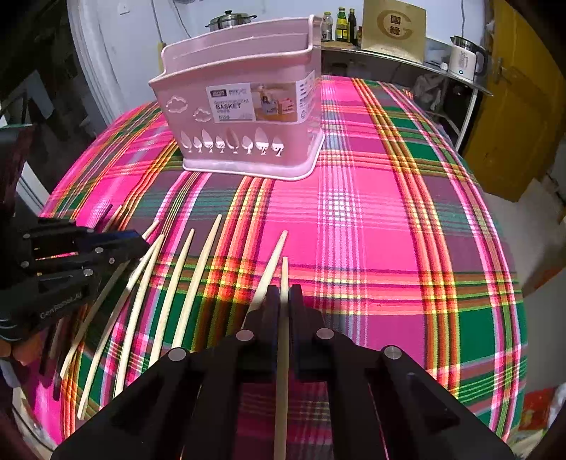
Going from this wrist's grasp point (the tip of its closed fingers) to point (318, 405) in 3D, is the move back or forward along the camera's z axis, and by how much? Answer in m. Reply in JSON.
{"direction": "back", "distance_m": 0.039}

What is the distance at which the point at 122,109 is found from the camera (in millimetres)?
780

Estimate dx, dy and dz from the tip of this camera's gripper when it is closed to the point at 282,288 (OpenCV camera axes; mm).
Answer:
(-1, -6, 0)

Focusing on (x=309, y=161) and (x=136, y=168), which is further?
(x=136, y=168)

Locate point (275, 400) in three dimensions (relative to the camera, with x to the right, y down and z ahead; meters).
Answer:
(-0.003, 0.088, 0.094)

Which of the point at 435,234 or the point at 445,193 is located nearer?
the point at 435,234

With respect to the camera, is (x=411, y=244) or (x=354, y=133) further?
(x=354, y=133)

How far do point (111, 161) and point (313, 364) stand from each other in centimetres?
40.7

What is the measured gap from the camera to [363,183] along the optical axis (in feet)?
0.575

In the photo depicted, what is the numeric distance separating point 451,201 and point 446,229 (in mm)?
39

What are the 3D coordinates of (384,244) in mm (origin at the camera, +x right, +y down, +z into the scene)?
(72, 5, 141)

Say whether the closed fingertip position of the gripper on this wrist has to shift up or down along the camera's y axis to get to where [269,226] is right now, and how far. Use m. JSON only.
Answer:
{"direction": "up", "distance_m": 0.044}

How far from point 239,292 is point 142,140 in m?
0.333

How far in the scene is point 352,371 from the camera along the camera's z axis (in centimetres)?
5.8

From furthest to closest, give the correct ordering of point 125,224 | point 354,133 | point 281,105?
point 354,133 → point 125,224 → point 281,105

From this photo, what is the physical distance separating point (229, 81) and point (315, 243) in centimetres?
13.2

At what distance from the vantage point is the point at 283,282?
0.131m

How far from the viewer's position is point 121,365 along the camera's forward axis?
0.104 metres

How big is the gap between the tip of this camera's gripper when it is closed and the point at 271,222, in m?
0.058

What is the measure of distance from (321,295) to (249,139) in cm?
13.4

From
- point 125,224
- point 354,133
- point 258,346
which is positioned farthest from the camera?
point 354,133

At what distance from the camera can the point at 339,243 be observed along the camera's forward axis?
0.145 m

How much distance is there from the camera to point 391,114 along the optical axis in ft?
0.844

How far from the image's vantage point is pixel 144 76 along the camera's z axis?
2.532 feet

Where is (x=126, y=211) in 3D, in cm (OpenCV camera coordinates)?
(-16.7, -2.8, 19.0)

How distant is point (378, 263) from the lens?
0.133 m

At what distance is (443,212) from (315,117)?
143 mm
